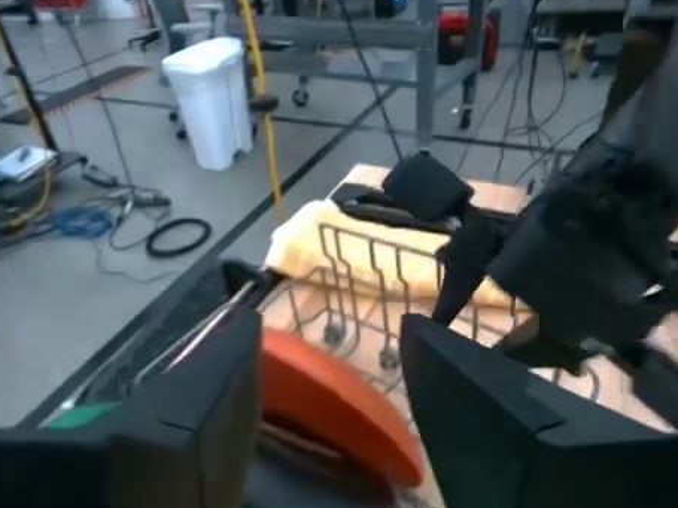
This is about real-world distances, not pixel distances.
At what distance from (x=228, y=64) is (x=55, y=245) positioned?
52.41 inches

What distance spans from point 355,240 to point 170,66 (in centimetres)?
227.4

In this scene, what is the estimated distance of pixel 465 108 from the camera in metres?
2.890

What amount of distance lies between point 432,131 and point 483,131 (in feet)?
1.520

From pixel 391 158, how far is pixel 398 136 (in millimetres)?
240

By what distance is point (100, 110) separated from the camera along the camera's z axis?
381.4cm

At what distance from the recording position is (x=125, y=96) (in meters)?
4.123

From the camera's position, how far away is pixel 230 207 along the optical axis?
2509 millimetres

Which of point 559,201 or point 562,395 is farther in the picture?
point 559,201

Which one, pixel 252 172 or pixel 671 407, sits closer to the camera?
pixel 671 407

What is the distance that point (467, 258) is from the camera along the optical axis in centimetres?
26.4

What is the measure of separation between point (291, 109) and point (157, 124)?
3.366 feet

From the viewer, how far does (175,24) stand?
2.970 meters

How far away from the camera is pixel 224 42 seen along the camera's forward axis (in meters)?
2.797

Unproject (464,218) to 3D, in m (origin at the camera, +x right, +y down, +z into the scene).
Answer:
(0.068, -0.020, 0.274)

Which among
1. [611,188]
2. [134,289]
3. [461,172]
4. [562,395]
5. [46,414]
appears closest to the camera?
[562,395]

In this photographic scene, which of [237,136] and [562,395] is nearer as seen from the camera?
[562,395]

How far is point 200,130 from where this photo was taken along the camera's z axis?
2.749m

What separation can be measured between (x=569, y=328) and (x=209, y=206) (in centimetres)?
244.1

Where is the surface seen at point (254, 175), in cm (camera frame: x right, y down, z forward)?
(-50.1, -46.1, 279.0)

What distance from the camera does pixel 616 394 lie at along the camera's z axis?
20.62 inches

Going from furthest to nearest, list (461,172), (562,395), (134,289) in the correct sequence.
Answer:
(461,172)
(134,289)
(562,395)

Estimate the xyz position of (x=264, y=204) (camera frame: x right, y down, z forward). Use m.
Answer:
(-0.394, -0.257, 2.500)
